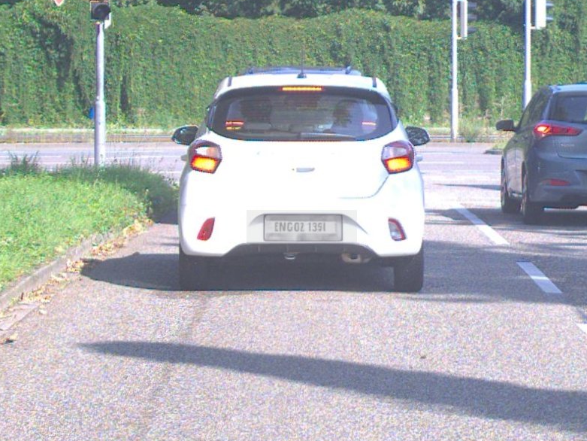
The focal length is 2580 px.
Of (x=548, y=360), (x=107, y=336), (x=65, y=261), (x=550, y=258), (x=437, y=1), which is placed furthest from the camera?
(x=437, y=1)

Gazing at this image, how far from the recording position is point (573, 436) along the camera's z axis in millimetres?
10768

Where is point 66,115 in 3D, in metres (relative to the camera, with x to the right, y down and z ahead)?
(-6.03, -2.77, 68.64)

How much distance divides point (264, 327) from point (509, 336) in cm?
149

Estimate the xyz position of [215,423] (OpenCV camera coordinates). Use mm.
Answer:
(-336, 868, 11176)

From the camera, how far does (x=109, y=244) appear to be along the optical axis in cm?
2137

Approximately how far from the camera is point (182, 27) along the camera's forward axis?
68.8m

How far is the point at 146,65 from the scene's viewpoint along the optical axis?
68553 mm

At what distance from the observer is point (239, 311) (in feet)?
53.8

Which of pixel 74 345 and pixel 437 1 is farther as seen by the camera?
pixel 437 1

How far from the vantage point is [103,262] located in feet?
66.9

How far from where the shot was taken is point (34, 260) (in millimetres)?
17557

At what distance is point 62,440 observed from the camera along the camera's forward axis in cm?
1065

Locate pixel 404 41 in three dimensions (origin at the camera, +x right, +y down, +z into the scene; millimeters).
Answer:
(2989, -4781, 69188)

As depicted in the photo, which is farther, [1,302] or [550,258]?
[550,258]

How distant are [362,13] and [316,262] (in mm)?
52516

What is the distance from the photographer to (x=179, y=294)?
17.4 meters

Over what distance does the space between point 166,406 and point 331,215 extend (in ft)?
17.8

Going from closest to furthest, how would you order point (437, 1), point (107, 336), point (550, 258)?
1. point (107, 336)
2. point (550, 258)
3. point (437, 1)

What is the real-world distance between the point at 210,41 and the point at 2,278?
53.1m

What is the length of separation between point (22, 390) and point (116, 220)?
35.7 ft

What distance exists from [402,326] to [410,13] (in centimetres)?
5447

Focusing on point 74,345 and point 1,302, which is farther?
point 1,302
